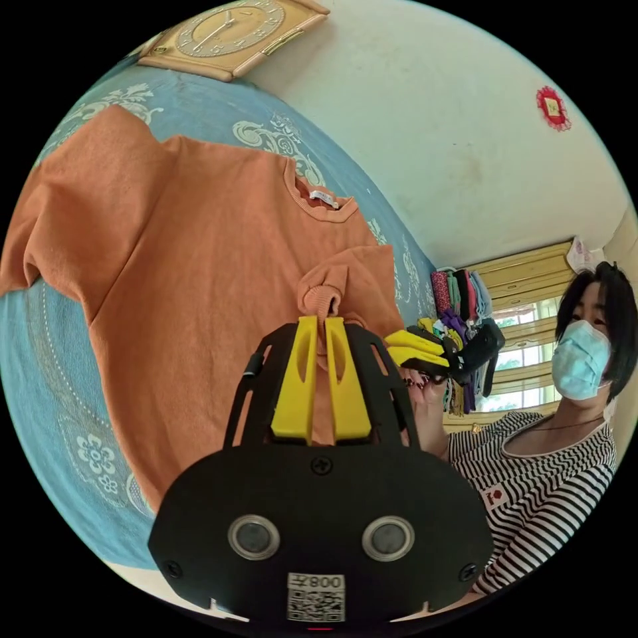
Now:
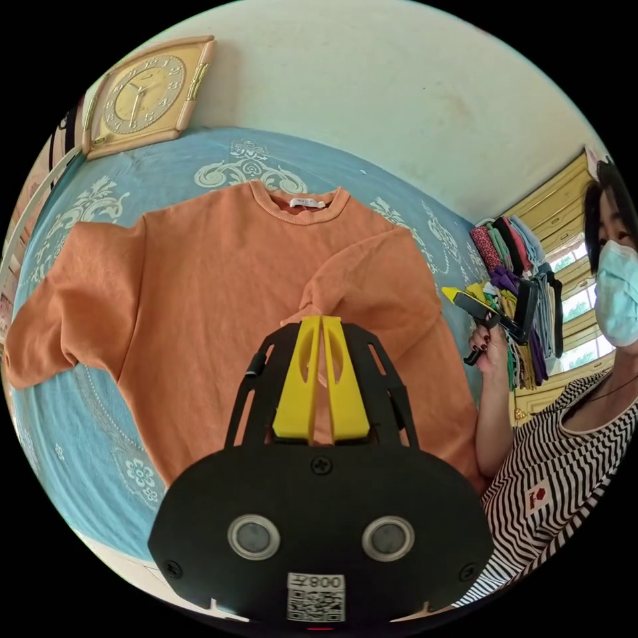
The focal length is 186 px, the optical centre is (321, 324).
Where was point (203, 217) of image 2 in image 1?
[235, 169]
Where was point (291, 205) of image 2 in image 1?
[311, 196]
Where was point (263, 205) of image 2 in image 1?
[288, 185]
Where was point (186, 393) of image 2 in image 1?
[174, 355]
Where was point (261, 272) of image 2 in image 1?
[277, 248]
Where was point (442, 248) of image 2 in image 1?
[408, 280]
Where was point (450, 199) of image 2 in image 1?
[424, 239]
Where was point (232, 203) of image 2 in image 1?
[268, 167]
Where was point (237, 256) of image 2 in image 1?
[259, 223]
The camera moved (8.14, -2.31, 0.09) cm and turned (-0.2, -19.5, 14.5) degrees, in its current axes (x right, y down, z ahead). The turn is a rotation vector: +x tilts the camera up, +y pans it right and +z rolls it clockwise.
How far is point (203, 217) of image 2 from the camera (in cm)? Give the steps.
Match in image 1: (235, 169)
Lens distortion: too large to triangulate
Estimated depth ≈ 22.1 cm
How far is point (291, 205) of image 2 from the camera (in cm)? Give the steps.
Match in image 1: (311, 196)
Lens distortion: too large to triangulate
Estimated depth ≈ 30.0 cm
